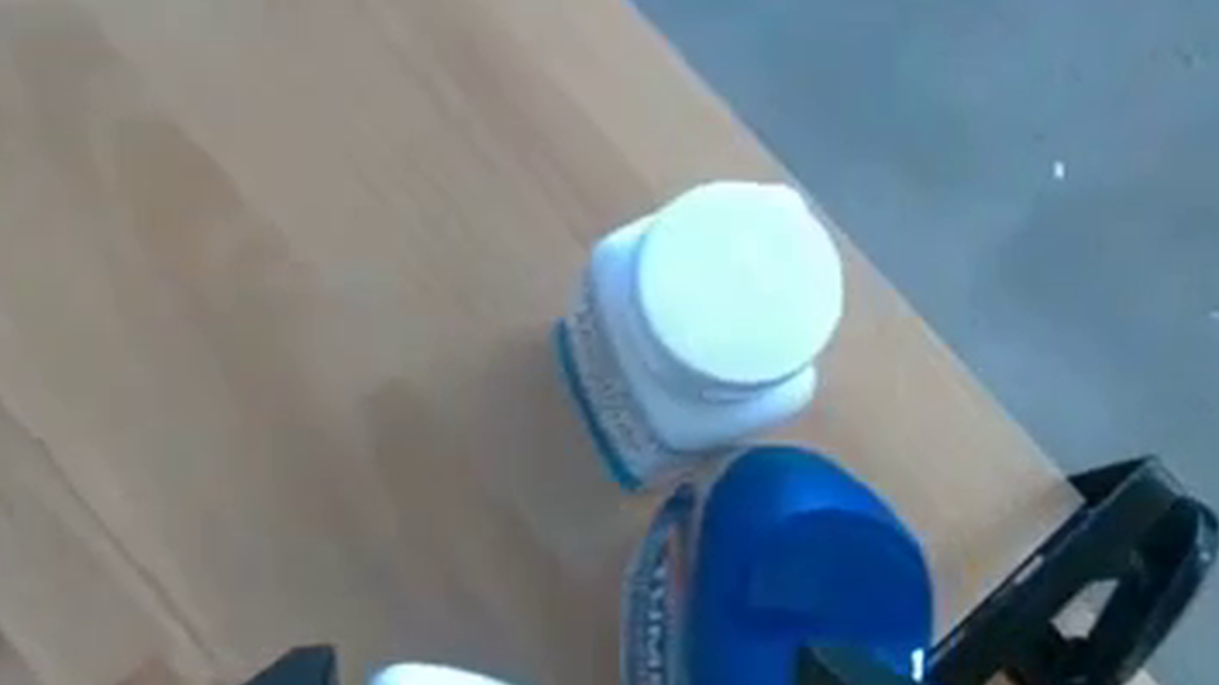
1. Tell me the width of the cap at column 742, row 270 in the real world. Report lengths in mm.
39 millimeters
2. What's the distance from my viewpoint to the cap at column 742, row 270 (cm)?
20.5 centimeters
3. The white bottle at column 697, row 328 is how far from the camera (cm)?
20.3 centimeters
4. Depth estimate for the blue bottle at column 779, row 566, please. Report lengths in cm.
19.1 centimeters
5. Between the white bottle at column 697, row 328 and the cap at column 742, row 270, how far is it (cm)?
1.4 centimeters
